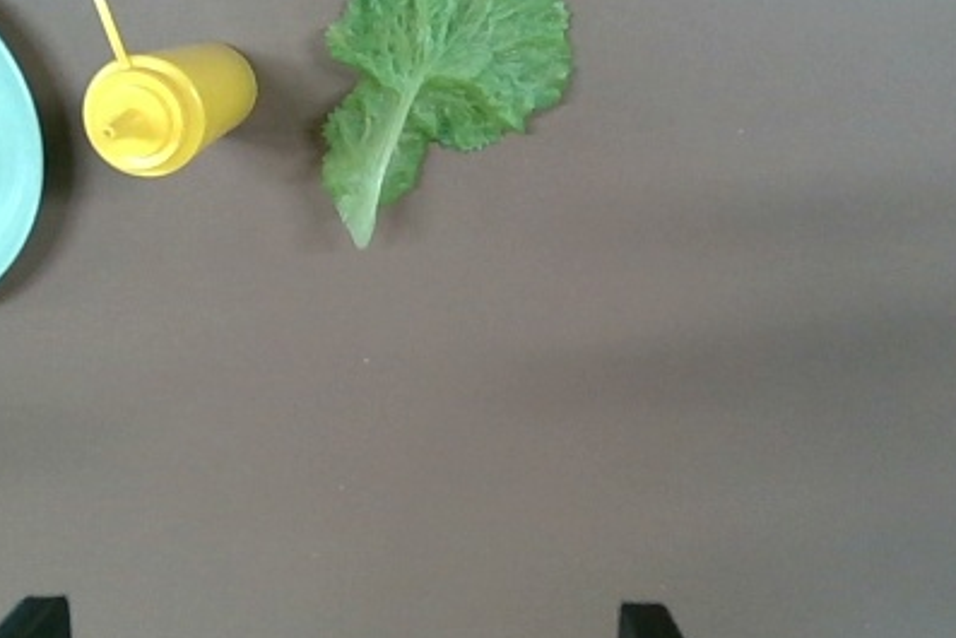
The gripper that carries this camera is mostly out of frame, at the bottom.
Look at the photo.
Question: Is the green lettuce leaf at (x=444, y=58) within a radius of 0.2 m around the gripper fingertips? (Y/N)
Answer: N

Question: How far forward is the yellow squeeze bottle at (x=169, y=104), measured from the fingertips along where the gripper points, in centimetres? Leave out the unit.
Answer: 20.5

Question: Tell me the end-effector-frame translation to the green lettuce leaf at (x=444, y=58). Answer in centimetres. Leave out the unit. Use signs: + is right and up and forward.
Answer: [2.8, 13.8, 32.5]

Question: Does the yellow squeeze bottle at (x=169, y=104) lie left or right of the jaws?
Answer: left

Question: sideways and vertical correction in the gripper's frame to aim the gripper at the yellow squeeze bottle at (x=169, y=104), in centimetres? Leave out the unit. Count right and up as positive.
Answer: [-8.1, 10.6]

